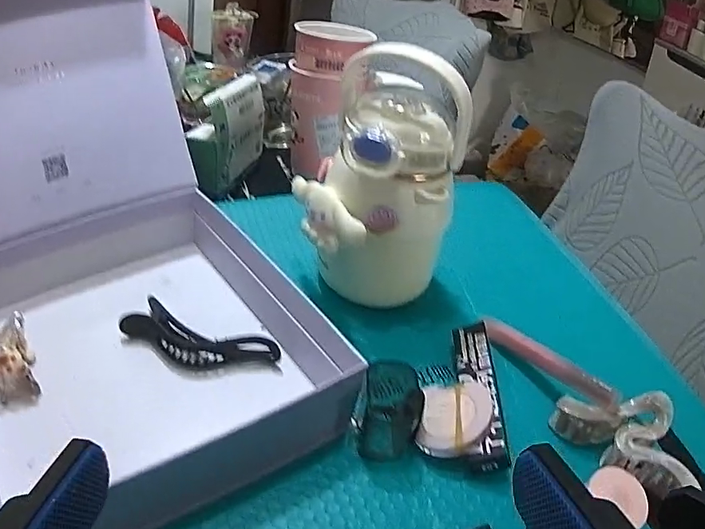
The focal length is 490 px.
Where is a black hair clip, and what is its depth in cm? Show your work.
Pixel: (196, 339)
Edges: (122, 316), (256, 363)
Apparent span = sqrt((256 - 122)^2 + (363 - 316)^2) = 142 px
True span ≈ 9.8 cm
Depth = focal length * true span / apparent span = 490 * 9.8 / 142 = 33.8 cm
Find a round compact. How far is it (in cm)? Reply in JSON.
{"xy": [456, 416], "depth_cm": 27.9}
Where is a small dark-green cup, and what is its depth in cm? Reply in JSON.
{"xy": [389, 408], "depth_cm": 26.1}
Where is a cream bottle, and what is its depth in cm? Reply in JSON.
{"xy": [381, 231], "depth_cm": 31.9}
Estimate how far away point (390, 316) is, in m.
0.380
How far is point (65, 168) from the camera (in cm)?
33.1
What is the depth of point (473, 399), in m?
0.284
